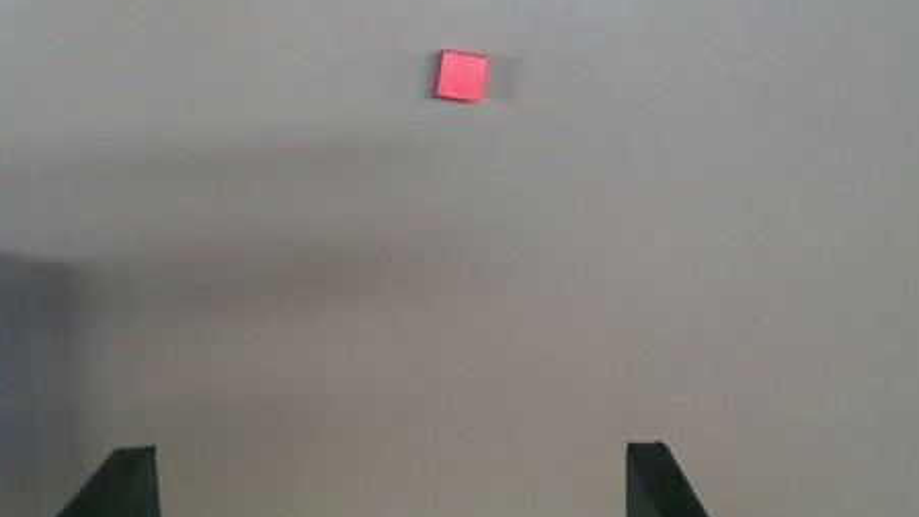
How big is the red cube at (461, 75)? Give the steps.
True size: about 4.0 cm
Opposite edges: (458, 102), (465, 51)
Size in pixels = sqrt((465 - 458)^2 + (102 - 51)^2) = 51 px
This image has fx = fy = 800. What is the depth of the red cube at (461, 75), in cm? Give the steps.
Depth = focal length * true size / size in pixels = 800 * 4.0 / 51 = 62.7 cm
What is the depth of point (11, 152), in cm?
65.8
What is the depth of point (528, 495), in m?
0.718
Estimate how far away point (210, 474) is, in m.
0.715
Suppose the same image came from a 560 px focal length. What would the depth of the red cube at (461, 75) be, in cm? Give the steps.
Depth = focal length * true size / size in pixels = 560 * 4.0 / 51 = 43.9 cm
